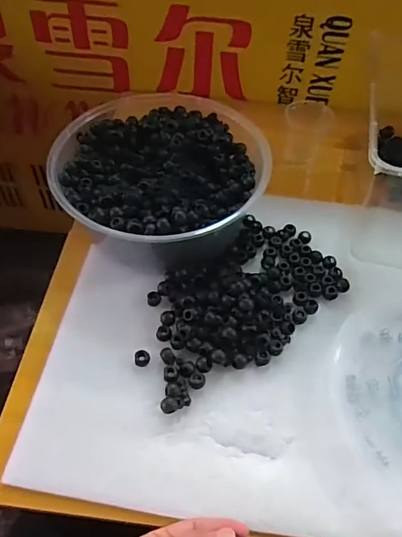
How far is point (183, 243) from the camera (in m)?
0.53
